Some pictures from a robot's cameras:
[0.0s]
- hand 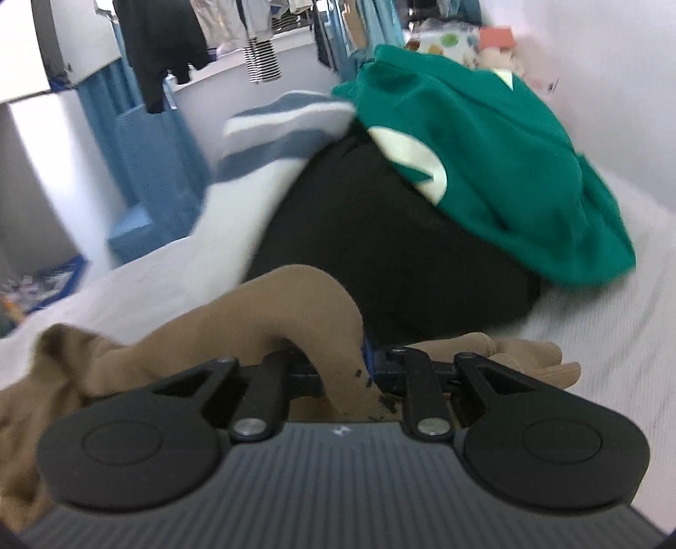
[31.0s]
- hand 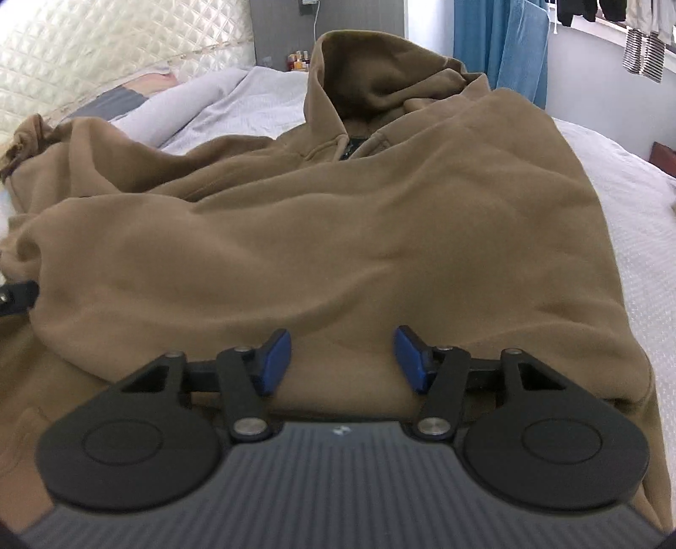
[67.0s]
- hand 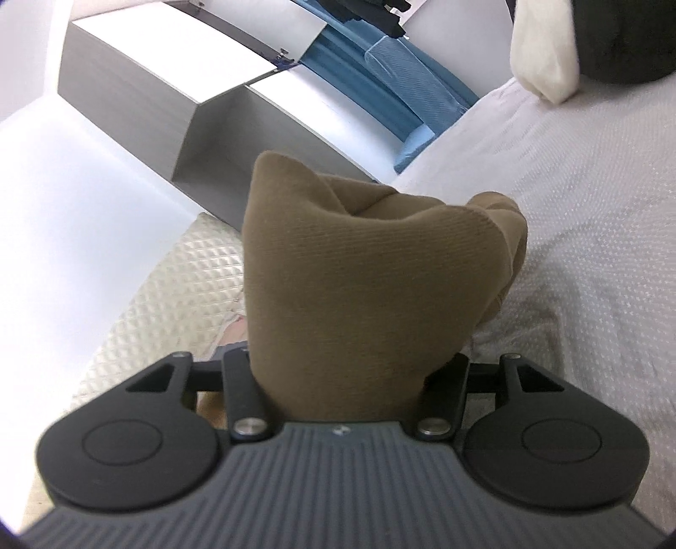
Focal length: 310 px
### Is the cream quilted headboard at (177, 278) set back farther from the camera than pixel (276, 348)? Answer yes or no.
Yes.

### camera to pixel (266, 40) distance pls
Roughly 1.800 m.

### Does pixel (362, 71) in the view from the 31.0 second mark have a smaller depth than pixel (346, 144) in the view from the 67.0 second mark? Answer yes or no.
Yes.

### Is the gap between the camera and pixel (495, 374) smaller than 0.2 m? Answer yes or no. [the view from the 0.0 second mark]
Yes.

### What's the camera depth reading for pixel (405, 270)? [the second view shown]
Roughly 0.154 m.

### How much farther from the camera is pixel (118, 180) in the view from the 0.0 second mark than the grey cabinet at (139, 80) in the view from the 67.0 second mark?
0.736 m.

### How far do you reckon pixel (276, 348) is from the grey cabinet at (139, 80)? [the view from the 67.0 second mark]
Roughly 1.539 m.

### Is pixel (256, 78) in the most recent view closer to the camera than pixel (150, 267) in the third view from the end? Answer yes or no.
No.

